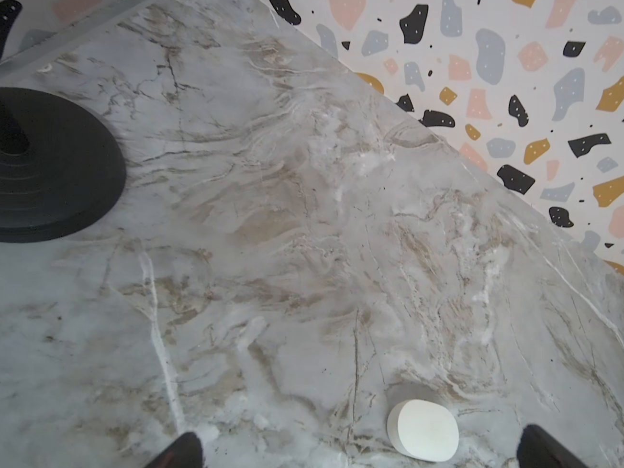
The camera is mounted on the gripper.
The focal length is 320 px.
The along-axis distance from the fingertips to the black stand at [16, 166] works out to 16 cm.
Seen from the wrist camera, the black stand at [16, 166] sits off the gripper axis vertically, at 5 cm up.
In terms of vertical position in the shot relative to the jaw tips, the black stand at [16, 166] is further up.
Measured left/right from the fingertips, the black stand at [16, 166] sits 23 cm left.
